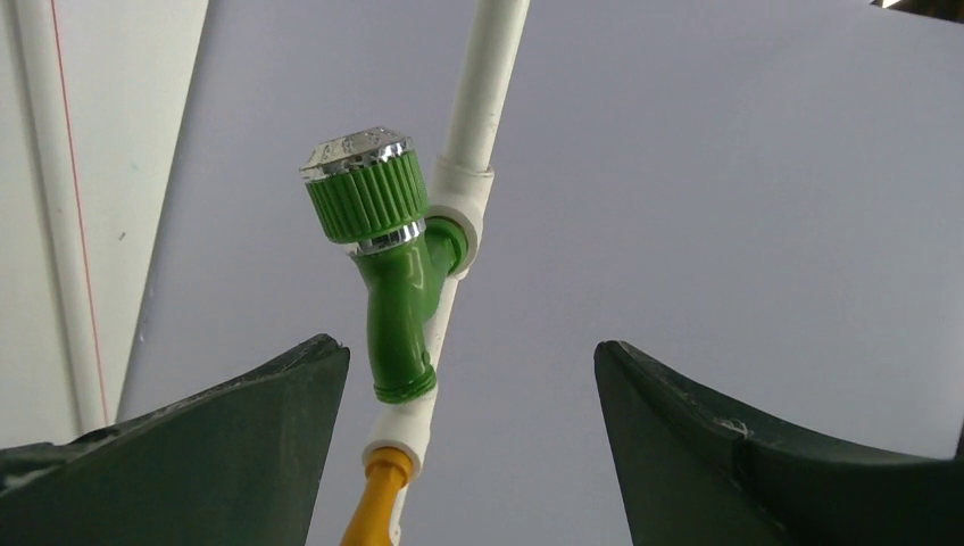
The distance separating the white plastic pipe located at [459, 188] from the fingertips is 11.4 centimetres.
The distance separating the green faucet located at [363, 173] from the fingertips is 5.7 centimetres.
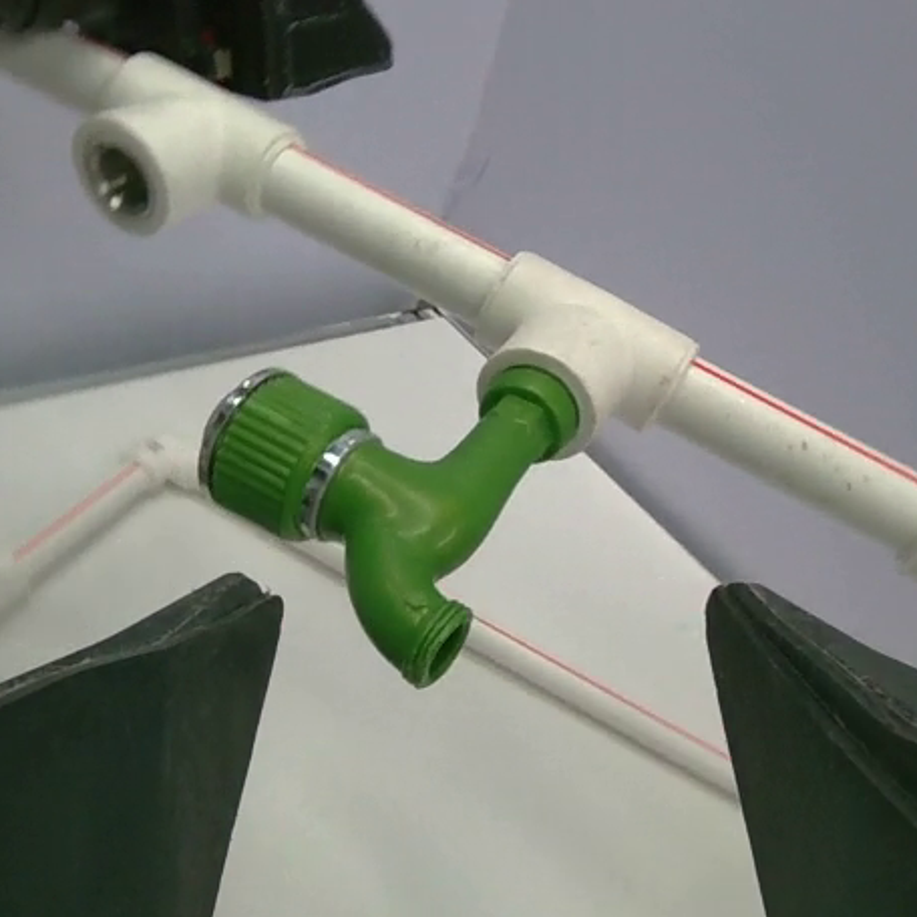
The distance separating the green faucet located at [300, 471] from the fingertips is 7.0 centimetres.
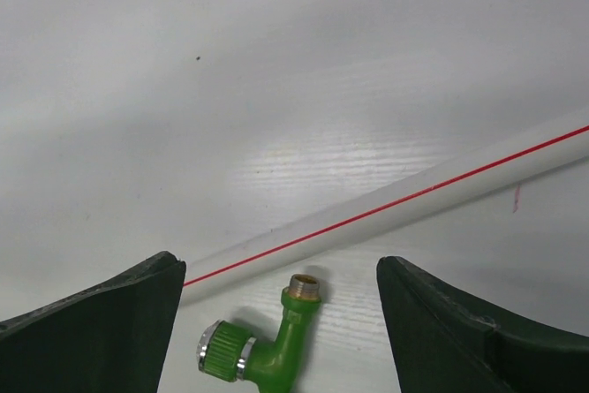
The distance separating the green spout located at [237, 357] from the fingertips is 14.1 centimetres.
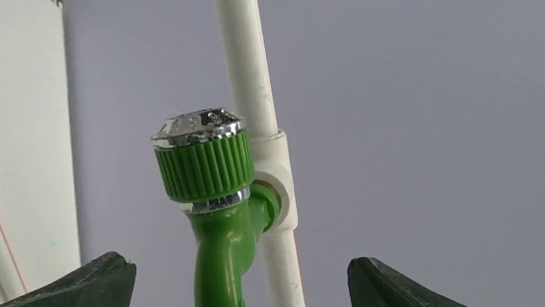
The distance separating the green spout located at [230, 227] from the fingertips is 2.4 centimetres.
